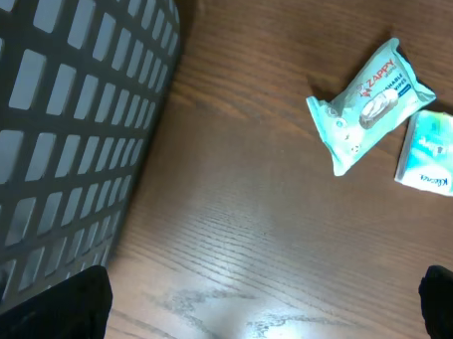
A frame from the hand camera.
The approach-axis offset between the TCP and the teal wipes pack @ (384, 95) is 8.9 in.
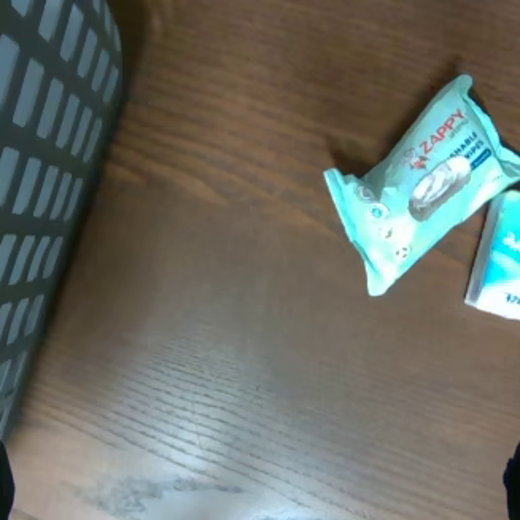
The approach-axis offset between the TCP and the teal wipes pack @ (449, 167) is 8.9 in.
